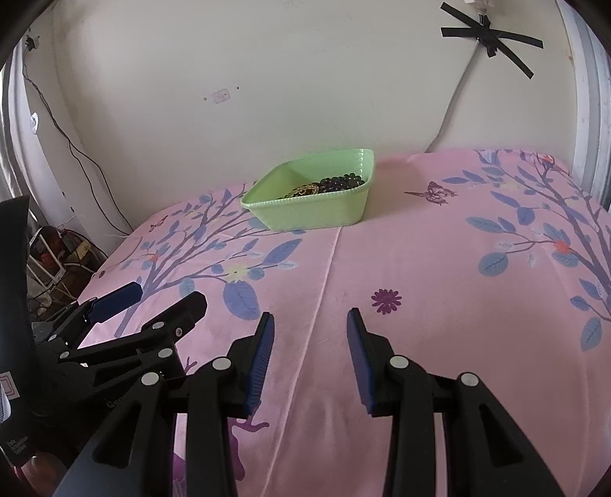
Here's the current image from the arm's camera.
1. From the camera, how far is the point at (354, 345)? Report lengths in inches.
about 3.8 inches
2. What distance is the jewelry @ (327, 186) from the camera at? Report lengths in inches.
about 13.4 inches
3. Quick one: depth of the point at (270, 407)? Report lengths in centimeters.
about 14.6 centimeters
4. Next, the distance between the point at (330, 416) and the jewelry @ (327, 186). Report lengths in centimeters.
about 28.9 centimeters
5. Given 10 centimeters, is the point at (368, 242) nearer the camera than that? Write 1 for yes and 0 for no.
0
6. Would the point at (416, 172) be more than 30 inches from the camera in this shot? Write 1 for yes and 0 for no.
0
